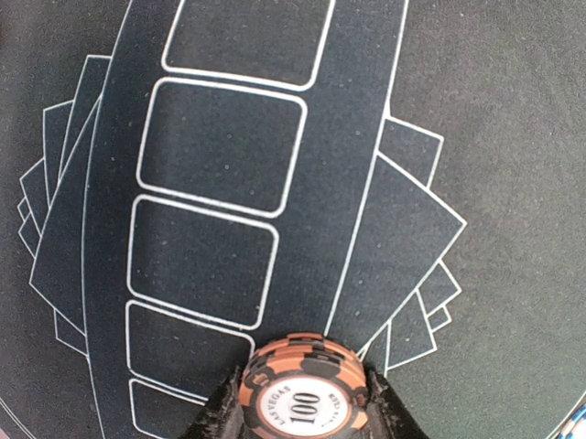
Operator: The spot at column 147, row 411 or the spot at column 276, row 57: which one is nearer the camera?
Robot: the spot at column 276, row 57
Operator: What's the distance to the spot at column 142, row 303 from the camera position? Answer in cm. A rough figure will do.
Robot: 9 cm
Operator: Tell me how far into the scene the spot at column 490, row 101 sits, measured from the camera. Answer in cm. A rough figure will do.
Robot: 7 cm
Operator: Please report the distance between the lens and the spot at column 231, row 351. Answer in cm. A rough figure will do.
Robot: 9 cm
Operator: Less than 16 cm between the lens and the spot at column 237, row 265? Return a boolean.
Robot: true
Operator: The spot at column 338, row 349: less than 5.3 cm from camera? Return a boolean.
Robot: false
